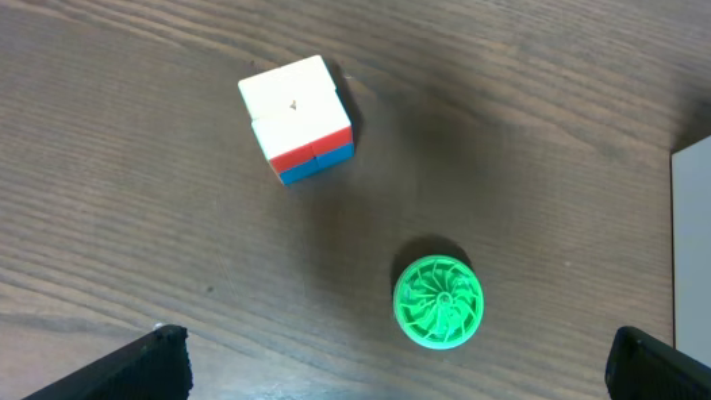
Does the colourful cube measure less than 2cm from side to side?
No.
